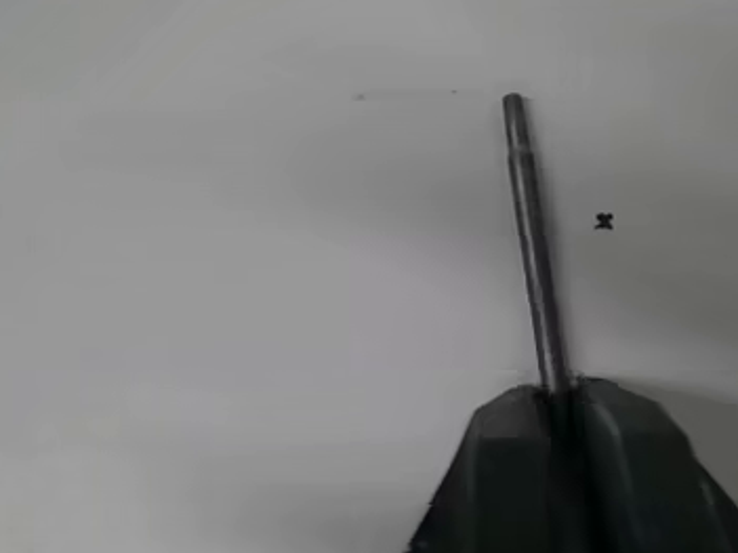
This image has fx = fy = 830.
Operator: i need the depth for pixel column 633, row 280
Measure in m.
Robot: 0.109 meters
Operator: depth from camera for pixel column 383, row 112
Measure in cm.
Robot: 11.8 centimeters
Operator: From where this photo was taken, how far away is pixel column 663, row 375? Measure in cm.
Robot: 10.7 centimeters
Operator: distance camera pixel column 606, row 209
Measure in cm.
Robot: 11.1 centimeters
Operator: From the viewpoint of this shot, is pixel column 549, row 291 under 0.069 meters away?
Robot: No
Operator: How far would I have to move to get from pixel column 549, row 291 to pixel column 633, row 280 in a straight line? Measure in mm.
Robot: 12 millimeters
